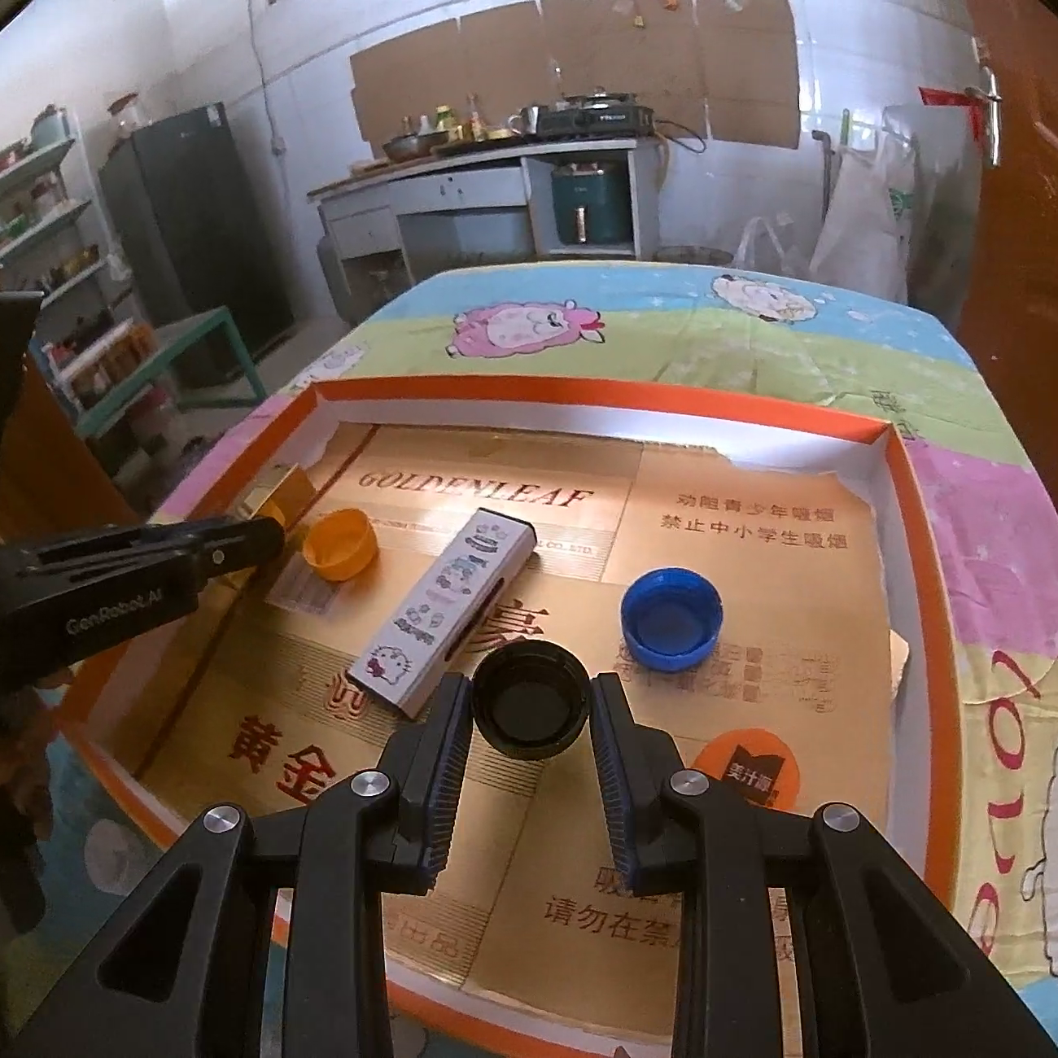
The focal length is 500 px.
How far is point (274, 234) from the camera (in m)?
2.02
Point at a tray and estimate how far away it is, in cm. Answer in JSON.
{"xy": [920, 522], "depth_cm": 13.6}
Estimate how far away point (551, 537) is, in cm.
19.0
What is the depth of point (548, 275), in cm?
42.5
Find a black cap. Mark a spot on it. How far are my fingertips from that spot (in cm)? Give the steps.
Where the fingertips would meet: pixel (539, 695), depth ≈ 12.9 cm
Black cap: pixel (532, 706), depth ≈ 12.2 cm
Ahead = object depth − fingertip depth = 12.2 − 12.9 = -0.7 cm
Right of the fingertips ≈ -0.2 cm
Down from the fingertips ≈ 0.1 cm
Distance = √(ahead² + right² + down²) = √((-0.7)² + (-0.2)² + 0.1²) = 0.7 cm
